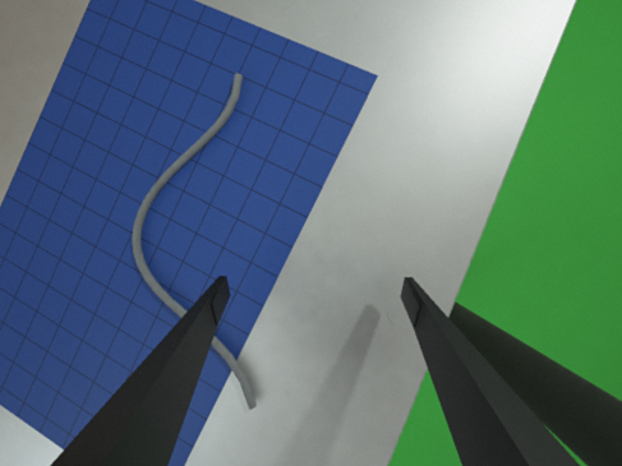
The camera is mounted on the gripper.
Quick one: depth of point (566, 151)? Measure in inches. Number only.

36.9

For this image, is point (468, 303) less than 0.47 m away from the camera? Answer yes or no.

No.

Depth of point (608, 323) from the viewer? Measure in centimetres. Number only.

92.1

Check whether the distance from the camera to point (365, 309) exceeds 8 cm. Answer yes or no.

Yes.

